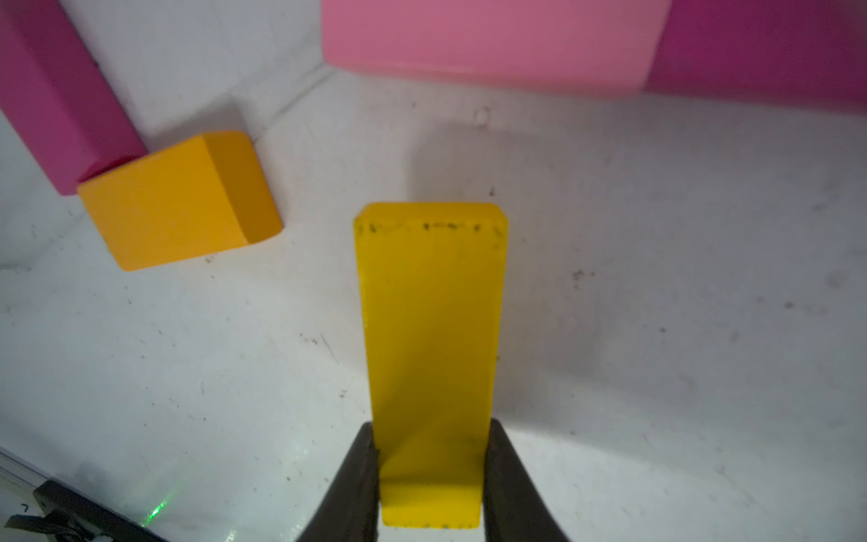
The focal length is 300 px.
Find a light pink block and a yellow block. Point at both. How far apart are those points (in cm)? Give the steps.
Light pink block: at (487, 41), depth ~ 5.3 cm
Yellow block: at (428, 329), depth ~ 6.6 cm
Offset across the image ~ 5.0 cm
Depth offset = 6.6 - 5.3 = 1.3 cm
Straight-line distance = sqrt(offset across the image**2 + depth offset**2) = sqrt(5.0**2 + 1.3**2) = 5.2 cm
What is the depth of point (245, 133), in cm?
8.9
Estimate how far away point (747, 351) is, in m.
0.073
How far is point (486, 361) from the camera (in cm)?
6.8
